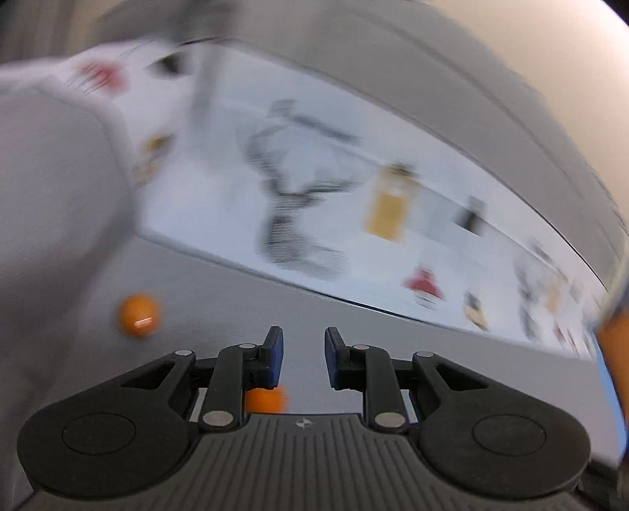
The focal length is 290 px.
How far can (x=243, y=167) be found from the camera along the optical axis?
396 mm

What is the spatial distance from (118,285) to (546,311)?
36.59 inches

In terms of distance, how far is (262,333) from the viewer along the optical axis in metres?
0.291

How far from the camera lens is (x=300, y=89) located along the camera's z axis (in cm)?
36.3

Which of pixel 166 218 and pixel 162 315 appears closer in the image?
pixel 162 315

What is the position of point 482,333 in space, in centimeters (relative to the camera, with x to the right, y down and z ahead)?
(32.5, 13.2, 46.1)

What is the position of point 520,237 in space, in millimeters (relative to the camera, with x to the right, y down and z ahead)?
(468, -55, 515)

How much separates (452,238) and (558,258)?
421mm

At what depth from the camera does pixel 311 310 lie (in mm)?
342

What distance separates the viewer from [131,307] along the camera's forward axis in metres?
0.212

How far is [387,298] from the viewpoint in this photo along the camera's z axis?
1.361 ft

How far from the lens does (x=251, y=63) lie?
332mm

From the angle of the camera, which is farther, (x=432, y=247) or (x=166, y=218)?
(x=432, y=247)

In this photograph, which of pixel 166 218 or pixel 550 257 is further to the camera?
pixel 550 257

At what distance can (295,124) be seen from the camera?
38.6 cm

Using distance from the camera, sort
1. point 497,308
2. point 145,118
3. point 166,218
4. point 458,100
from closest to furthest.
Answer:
point 145,118 < point 166,218 < point 458,100 < point 497,308

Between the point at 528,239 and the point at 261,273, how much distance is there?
0.589 m

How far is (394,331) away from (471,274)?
247 millimetres

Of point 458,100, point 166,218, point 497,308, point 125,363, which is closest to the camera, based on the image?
point 125,363

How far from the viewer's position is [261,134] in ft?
1.260

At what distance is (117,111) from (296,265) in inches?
11.00

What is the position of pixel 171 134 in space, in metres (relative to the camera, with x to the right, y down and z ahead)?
(-0.166, -0.158, 0.309)

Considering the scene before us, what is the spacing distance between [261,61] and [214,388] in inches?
16.07
